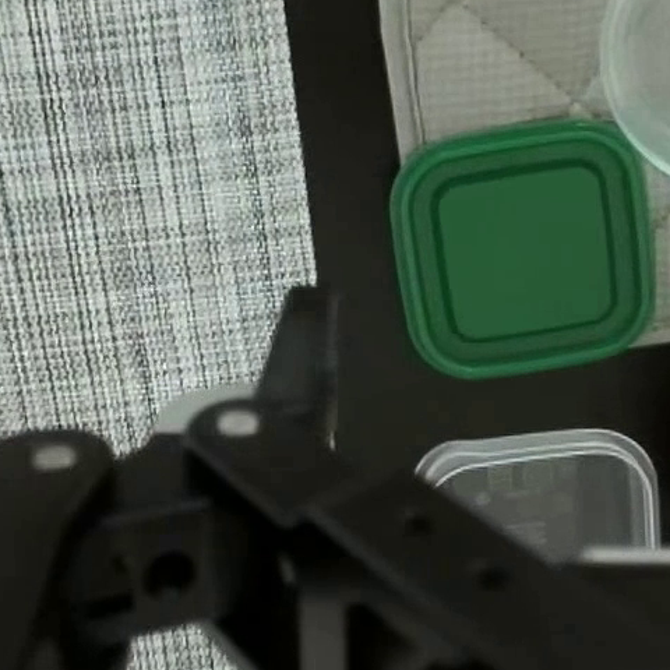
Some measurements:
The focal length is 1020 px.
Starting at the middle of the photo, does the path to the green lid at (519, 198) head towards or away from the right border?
towards

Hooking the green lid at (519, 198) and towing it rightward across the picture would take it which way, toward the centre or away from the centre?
away from the centre

